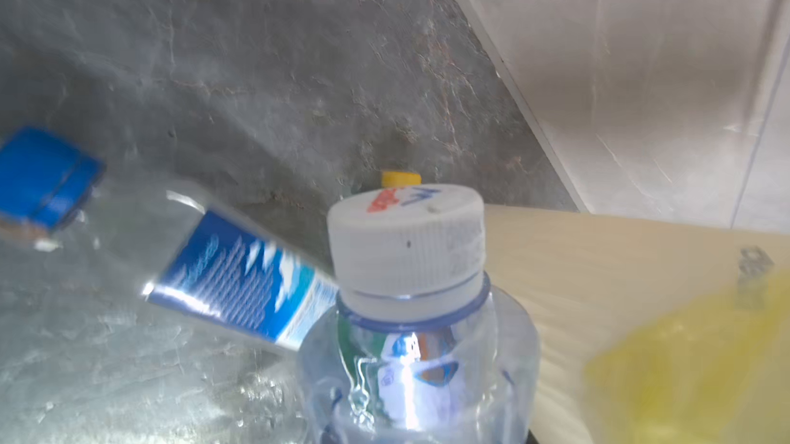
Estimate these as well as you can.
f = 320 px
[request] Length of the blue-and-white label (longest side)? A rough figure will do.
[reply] 73 mm
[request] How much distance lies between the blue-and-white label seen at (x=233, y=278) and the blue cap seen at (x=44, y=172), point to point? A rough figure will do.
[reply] 68 mm
